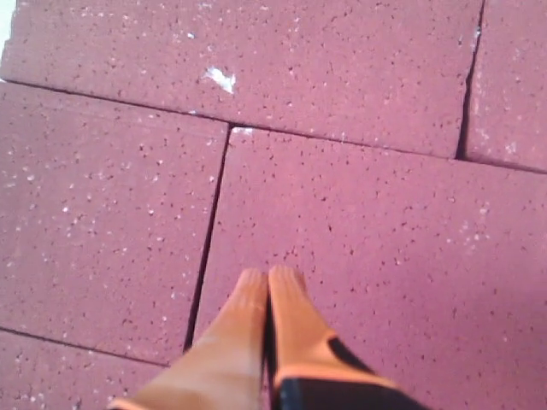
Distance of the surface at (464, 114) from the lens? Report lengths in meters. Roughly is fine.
0.20 meters
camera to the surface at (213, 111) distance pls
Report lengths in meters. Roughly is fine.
0.21 meters
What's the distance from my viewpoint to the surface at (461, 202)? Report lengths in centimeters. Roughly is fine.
20 centimeters
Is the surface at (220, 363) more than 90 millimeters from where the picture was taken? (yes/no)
No
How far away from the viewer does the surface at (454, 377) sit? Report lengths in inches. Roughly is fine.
8 inches
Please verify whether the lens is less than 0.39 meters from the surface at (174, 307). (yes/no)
Yes
